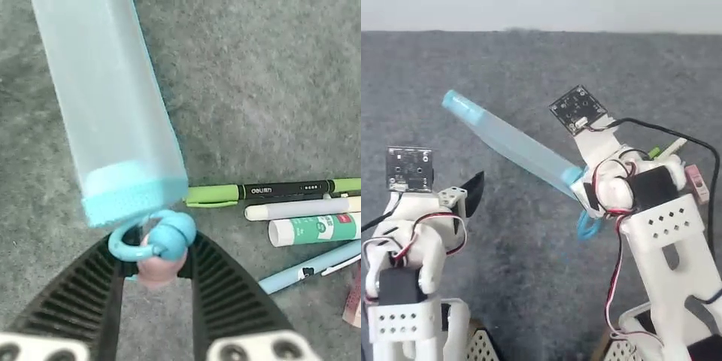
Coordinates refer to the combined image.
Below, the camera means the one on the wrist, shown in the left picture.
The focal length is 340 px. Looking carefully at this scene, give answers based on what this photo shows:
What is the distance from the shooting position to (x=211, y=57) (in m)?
0.256

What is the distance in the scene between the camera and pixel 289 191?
0.256m

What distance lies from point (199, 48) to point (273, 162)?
103mm

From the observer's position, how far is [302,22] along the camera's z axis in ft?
0.870

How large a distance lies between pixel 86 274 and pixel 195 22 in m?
0.215

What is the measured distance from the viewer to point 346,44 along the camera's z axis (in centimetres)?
26.9

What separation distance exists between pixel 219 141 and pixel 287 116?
0.058m

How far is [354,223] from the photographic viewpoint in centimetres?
25.5

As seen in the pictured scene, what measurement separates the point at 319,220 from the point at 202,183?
93mm

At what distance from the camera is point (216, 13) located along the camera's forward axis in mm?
257

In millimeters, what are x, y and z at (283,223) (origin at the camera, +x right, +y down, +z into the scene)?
(78, 32, 254)

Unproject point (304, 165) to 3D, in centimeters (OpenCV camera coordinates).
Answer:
(9.7, -1.1, 26.4)

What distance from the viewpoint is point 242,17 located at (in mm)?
260

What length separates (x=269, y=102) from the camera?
261 millimetres
